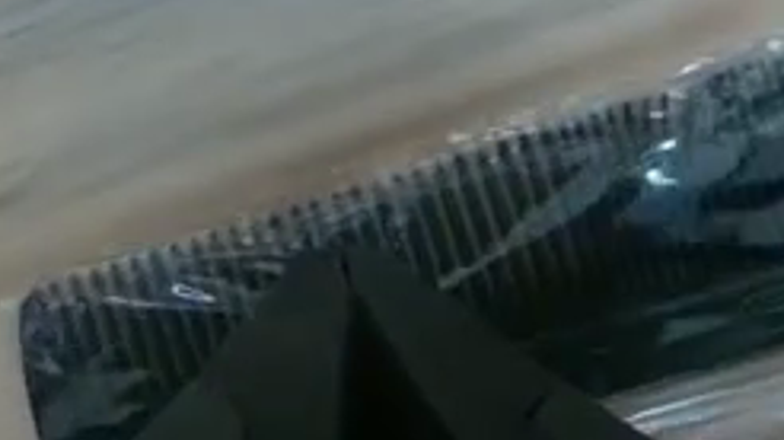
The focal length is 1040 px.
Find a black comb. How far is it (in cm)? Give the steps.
Position in the image: (683, 227)
Endpoints: (587, 113), (672, 374)
Span in the image = sqrt((672 - 587)**2 + (374 - 113)**2) = 274 px
Real span ~ 2.9 cm
Distance = focal length * real span / span in the image = 1040 * 2.9 / 274 = 11.0 cm
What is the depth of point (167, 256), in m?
0.12
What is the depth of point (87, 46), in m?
0.12
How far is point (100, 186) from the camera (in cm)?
11.8
